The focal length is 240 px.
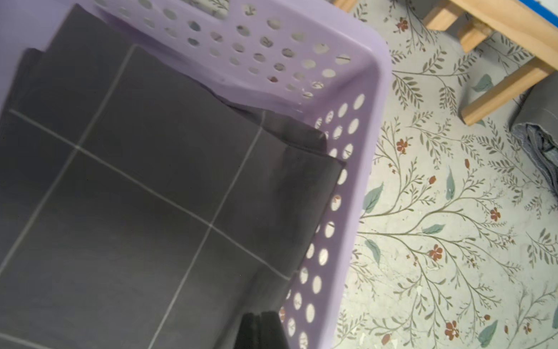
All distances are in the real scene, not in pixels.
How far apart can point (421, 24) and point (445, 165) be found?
0.449 ft

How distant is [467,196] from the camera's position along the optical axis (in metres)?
0.270

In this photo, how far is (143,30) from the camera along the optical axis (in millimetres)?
163

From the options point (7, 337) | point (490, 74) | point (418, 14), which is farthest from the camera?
point (490, 74)

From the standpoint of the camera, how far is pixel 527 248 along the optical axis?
0.294 metres

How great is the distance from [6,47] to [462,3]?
0.292m

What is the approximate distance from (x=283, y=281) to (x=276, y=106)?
12.8cm

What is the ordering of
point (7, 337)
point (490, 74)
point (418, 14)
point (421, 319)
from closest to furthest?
point (7, 337), point (421, 319), point (418, 14), point (490, 74)

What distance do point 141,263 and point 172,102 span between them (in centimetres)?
9.3

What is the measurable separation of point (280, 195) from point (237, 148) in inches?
1.56

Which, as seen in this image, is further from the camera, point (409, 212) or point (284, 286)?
point (409, 212)

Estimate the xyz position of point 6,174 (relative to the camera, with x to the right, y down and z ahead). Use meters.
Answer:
(-0.139, 0.000, 0.109)

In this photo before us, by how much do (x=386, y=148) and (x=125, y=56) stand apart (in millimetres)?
221

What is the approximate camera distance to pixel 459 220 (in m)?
0.264

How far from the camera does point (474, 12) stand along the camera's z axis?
0.563 ft

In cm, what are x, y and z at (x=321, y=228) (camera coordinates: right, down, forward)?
(2.4, 3.0, 14.0)

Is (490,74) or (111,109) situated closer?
(111,109)

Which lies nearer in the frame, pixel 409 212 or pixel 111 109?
pixel 111 109

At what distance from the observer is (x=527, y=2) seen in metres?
0.179

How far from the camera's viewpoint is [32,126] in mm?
115

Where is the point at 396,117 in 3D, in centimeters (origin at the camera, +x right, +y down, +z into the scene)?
(11.1, -5.0, 24.6)

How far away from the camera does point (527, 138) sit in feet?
0.985

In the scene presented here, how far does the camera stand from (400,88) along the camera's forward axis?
251 mm
